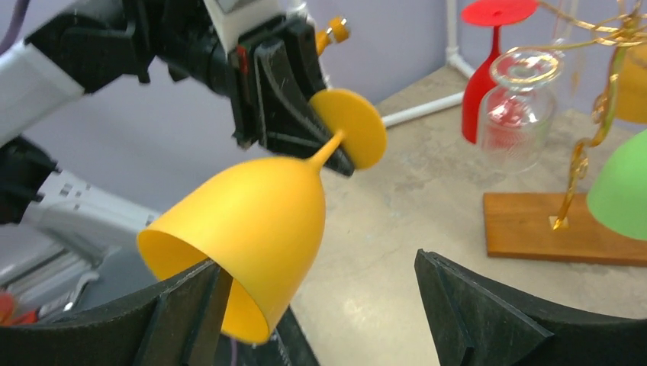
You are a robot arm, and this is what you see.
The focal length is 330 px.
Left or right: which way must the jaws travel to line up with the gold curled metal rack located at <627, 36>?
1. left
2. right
2. right

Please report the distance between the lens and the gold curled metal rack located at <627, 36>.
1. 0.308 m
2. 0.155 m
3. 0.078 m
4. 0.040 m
1. 0.308 m

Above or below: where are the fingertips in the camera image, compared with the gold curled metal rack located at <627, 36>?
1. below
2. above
1. below

